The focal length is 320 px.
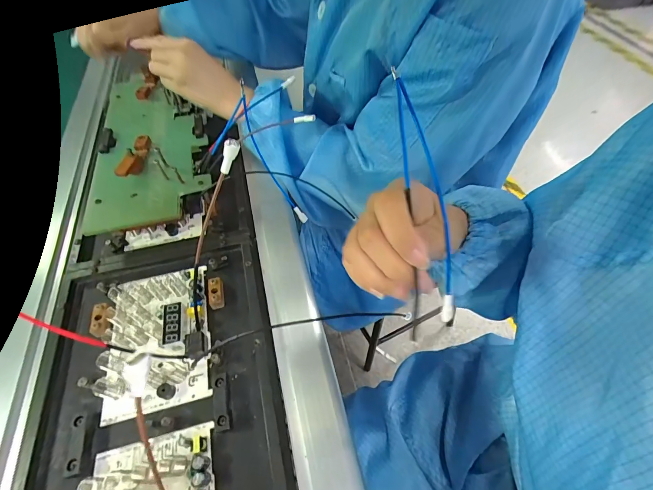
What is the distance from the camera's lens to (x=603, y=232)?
0.612 ft

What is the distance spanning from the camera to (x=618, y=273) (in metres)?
0.190

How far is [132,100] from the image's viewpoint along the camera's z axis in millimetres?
469

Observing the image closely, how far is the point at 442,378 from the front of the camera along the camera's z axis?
431 millimetres

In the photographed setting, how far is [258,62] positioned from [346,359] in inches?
33.65

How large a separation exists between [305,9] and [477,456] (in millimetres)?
658

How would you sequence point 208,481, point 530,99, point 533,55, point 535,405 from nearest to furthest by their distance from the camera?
1. point 535,405
2. point 208,481
3. point 533,55
4. point 530,99

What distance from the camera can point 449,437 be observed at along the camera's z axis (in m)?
0.386

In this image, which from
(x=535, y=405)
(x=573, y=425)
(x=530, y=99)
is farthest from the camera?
(x=530, y=99)

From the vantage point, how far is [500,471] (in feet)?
1.058

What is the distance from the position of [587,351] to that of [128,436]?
34.7 cm

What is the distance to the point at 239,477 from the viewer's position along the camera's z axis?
251 millimetres

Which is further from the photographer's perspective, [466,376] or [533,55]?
[466,376]

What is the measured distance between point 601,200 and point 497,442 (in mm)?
279

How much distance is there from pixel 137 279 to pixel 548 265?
381mm

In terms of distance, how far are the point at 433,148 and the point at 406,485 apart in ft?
1.293

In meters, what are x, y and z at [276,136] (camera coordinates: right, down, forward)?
(-0.061, -0.134, 0.398)

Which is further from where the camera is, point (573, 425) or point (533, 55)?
point (533, 55)

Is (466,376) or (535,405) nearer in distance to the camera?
(535,405)

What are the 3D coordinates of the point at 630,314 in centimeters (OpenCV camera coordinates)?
(17.4, 4.0, 18.0)

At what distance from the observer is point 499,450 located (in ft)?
1.092

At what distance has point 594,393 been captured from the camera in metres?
0.188

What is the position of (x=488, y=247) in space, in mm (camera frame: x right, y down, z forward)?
(133, 2, 260)
